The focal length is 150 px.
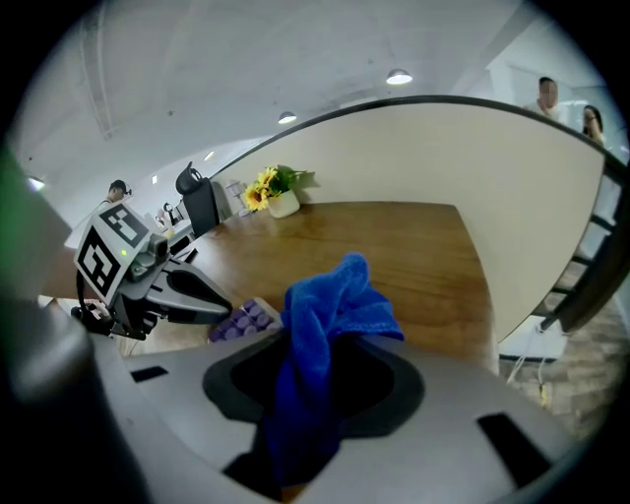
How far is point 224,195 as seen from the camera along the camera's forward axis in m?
0.840

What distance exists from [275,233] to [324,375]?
15.21 inches

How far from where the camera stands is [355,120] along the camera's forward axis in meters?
0.308

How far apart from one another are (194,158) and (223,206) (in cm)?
399.7

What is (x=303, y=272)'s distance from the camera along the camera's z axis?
9.96 inches

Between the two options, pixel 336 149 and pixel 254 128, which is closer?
pixel 336 149

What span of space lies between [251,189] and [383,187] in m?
0.409

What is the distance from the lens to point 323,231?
0.350 m

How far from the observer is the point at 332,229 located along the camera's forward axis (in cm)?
34.6

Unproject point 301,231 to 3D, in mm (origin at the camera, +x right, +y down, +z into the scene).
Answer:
(-39, -58, 380)

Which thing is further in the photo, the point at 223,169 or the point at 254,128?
the point at 254,128

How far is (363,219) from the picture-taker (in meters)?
0.350

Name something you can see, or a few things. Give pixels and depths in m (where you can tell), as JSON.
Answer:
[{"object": "cloth", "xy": [331, 324]}, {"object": "calculator", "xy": [242, 320], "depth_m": 0.148}]

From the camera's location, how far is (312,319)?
76 millimetres

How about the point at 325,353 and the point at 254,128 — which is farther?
the point at 254,128

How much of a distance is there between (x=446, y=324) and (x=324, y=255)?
0.213m

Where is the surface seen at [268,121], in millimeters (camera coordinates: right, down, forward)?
(-1526, -4183, 3627)

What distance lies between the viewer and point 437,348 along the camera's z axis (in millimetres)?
108
